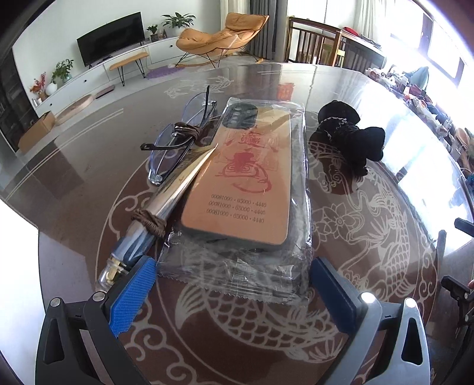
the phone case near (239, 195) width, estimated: 7.0 cm
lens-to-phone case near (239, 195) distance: 12.8 cm
